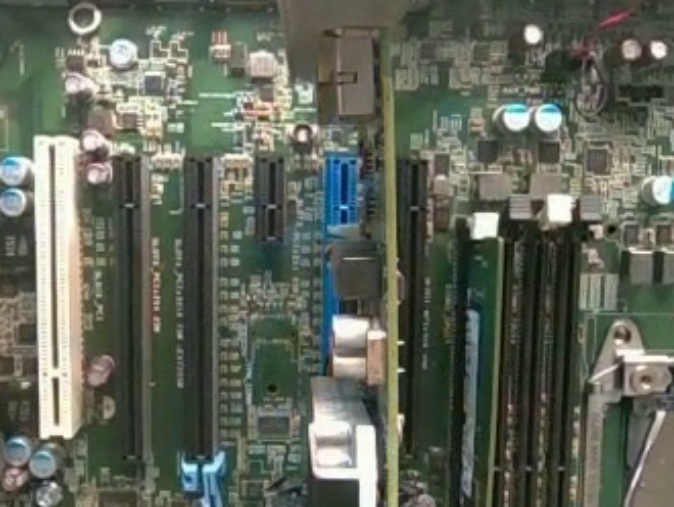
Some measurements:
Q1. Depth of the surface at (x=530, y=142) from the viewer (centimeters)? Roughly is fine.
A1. 24cm.

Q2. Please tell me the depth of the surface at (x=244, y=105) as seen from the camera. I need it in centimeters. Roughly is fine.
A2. Roughly 24cm.

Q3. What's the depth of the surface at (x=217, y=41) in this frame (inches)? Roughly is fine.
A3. It's roughly 9in from the lens.

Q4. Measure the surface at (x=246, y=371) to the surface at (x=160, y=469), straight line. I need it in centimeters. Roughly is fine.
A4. Just about 4cm.

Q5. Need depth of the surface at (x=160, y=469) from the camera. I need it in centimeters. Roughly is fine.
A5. Its depth is about 24cm.

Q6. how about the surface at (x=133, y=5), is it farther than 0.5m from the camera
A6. no

